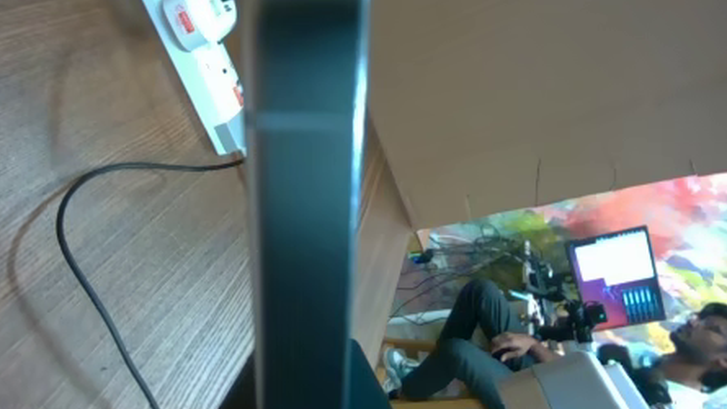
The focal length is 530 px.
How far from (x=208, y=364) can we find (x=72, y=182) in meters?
0.18

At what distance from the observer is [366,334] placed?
717 mm

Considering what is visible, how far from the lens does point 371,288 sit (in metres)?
0.76

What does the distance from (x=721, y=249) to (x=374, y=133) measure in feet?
7.44

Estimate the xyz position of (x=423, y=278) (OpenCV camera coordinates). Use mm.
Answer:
(286, 360, 2656)

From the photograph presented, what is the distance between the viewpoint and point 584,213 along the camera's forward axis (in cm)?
257.0

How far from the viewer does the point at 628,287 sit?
2475 mm

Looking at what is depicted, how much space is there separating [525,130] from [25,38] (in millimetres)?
695

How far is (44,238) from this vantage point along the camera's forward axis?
1.012ft

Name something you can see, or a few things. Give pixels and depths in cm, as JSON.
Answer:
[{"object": "white plug", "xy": [203, 12], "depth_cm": 41.1}, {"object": "phone", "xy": [306, 126], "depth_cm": 4.6}]

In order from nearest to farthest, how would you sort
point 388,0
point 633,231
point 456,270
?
point 388,0, point 633,231, point 456,270

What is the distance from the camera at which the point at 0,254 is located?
11.11 inches

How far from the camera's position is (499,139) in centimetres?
85.3

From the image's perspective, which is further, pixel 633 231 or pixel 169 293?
pixel 633 231

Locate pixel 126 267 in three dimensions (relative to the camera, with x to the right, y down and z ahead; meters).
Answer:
(-0.169, 0.045, 0.364)

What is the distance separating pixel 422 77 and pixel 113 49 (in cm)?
52.2

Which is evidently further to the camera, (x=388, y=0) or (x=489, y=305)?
(x=489, y=305)

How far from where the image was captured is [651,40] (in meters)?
0.73
